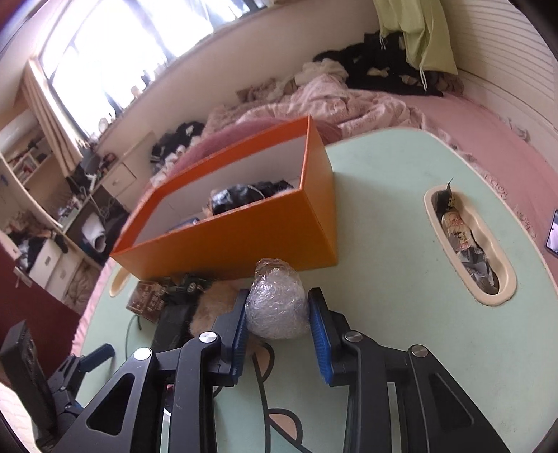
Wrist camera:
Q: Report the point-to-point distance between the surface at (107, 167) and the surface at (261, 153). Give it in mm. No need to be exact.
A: 2013
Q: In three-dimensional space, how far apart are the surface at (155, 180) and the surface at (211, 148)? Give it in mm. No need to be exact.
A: 1167
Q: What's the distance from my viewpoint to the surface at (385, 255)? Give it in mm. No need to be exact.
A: 134
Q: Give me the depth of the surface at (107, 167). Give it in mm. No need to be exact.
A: 1475
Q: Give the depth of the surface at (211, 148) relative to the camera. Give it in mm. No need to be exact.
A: 335
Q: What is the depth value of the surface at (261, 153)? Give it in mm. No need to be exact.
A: 226
